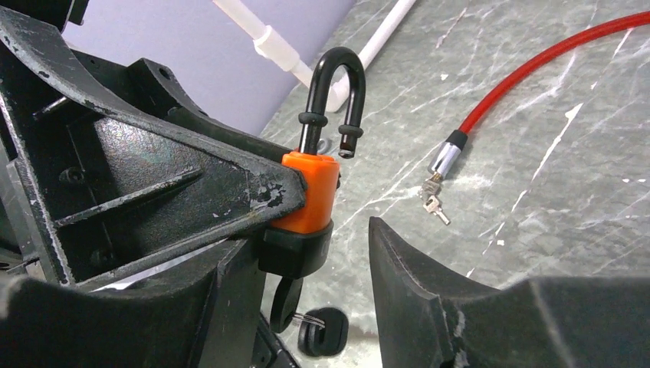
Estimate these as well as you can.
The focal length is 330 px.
### Which side of the small key located at <431, 205> do I nudge, left or right, so it ends up farther from the middle of the image?
Left

### If a vertical line through the gripper splits the frame and I delete the piece holding the small key located at <431, 205>, is it the left or right piece that gets deleted?
Right

